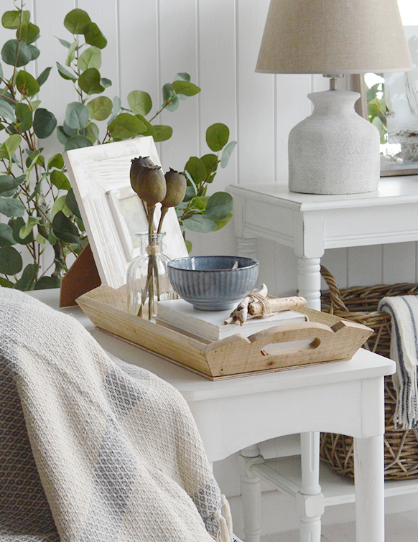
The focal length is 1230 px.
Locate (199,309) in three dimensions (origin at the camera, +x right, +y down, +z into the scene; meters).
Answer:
(-0.01, 0.05, 1.76)

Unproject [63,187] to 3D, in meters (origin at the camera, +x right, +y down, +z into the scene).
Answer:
(-0.29, -0.17, 2.46)

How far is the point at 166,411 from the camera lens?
4.46ft

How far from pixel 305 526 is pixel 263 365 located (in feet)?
3.47

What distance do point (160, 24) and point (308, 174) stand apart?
1.61 ft

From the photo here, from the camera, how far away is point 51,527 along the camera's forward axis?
1.22 meters

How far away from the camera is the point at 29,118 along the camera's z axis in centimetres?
242

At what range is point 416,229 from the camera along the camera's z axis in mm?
2628

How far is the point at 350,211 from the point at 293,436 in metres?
0.71

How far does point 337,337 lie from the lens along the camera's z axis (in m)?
1.70

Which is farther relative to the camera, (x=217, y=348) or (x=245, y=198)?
(x=245, y=198)

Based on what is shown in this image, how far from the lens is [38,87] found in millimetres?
2439

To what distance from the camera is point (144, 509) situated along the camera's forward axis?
4.13 ft

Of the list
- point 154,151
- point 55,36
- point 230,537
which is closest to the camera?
point 230,537

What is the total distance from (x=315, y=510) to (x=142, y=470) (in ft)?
4.56

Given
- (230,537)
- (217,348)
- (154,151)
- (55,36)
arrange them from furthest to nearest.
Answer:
(55,36)
(154,151)
(217,348)
(230,537)

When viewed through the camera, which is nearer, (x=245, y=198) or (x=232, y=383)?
(x=232, y=383)

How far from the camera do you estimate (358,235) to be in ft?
8.48

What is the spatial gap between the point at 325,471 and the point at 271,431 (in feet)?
3.70

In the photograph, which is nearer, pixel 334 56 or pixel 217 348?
pixel 217 348

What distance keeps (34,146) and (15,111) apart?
0.38 ft

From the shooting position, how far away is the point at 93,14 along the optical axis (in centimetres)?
269

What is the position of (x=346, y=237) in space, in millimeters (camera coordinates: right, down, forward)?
(289, -70, 2577)
